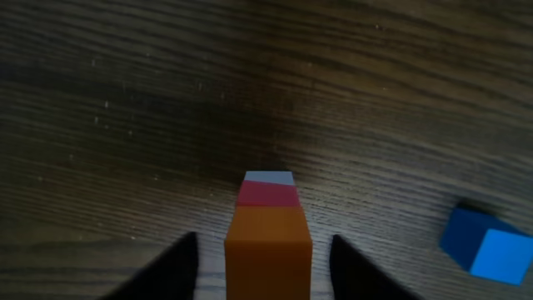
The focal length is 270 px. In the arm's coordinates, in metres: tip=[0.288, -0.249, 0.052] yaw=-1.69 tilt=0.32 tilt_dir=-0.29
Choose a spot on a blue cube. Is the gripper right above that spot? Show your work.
Blue cube: pixel (487, 245)
Going straight down, the gripper lands at: (261, 250)
Gap right in the image ≈ 0.112 m
Gap up in the image ≈ -0.016 m
Image right, in the arm's axes = (cos(yaw), sin(yaw)) = (cos(-1.69), sin(-1.69)) = (-0.119, -0.993)
Image up, in the arm's axes = (-sin(yaw), cos(yaw)) = (0.993, -0.119)
Move = gap right · image right + gap up · image up = 0.112 · (-0.119, -0.993) + (-0.016) · (0.993, -0.119) = (-0.029, -0.109) m
New position = tip + move = (0.288, -0.249) + (-0.029, -0.109) = (0.259, -0.358) m
Distance to move = √((-0.029)² + (-0.109)²) = 0.113 m
Lined up (within 0.02 m)? 0.113 ≥ 0.02, so no
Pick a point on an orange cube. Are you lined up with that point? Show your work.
Orange cube: pixel (268, 251)
Going straight down, the gripper lands at: (261, 250)
Gap right in the image ≈ 0.002 m
Gap up in the image ≈ 0.008 m
Image right, in the arm's axes = (cos(yaw), sin(yaw)) = (cos(-1.69), sin(-1.69)) = (-0.119, -0.993)
Image up, in the arm's axes = (-sin(yaw), cos(yaw)) = (0.993, -0.119)
Move = gap right · image right + gap up · image up = 0.002 · (-0.119, -0.993) + 0.008 · (0.993, -0.119) = (0.008, -0.003) m
New position = tip + move = (0.288, -0.249) + (0.008, -0.003) = (0.296, -0.252) m
Distance to move = √(0.008² + (-0.003)²) = 0.009 m
Lined up (within 0.02 m)? 0.009 < 0.02, so yes
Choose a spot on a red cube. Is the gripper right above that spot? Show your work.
Red cube: pixel (268, 196)
Going straight down, the gripper lands at: (261, 250)
Gap right in the image ≈ 0.002 m
Gap up in the image ≈ 0.013 m
Image right, in the arm's axes = (cos(yaw), sin(yaw)) = (cos(-1.69), sin(-1.69)) = (-0.119, -0.993)
Image up, in the arm's axes = (-sin(yaw), cos(yaw)) = (0.993, -0.119)
Move = gap right · image right + gap up · image up = 0.002 · (-0.119, -0.993) + 0.013 · (0.993, -0.119) = (0.013, -0.004) m
New position = tip + move = (0.288, -0.249) + (0.013, -0.004) = (0.301, -0.253) m
Distance to move = √(0.013² + (-0.004)²) = 0.014 m
Lined up (within 0.02 m)? 0.014 < 0.02, so yes
